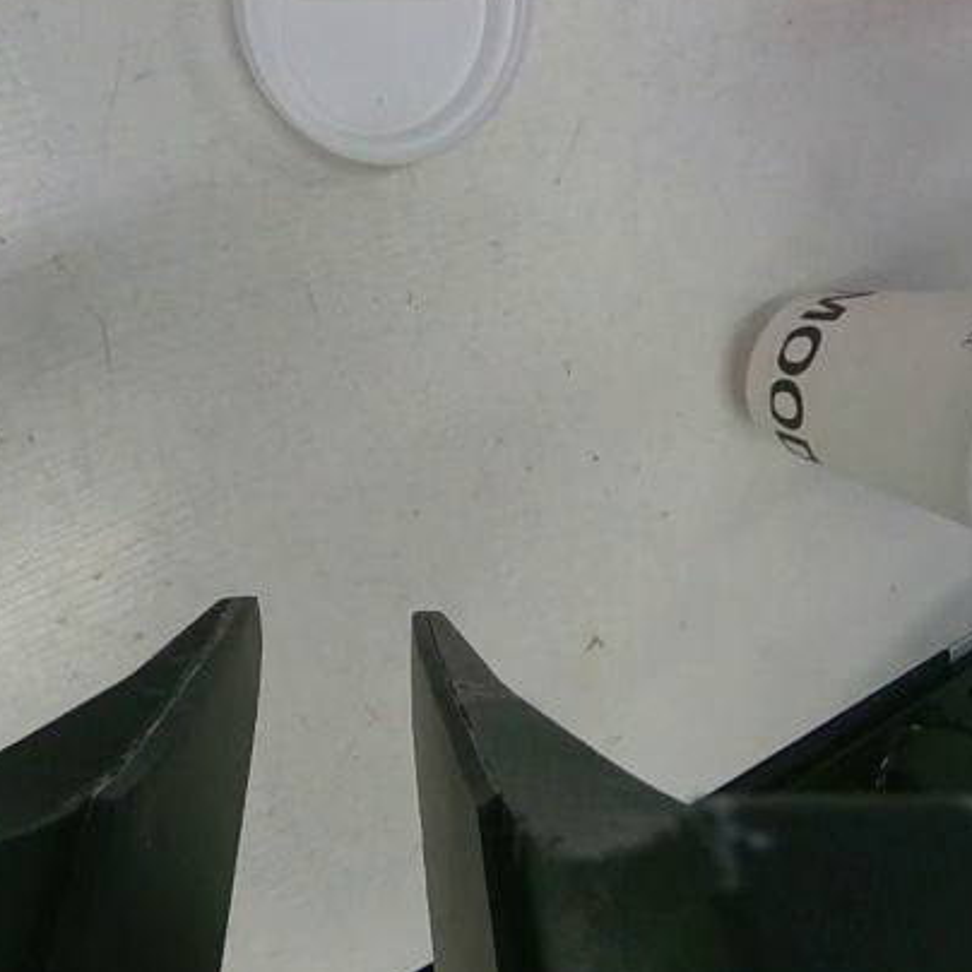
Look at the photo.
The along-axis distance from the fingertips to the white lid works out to 0.22 metres.
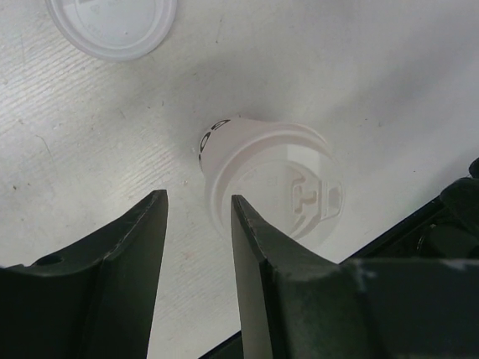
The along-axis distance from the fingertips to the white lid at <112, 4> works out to 0.17 metres.
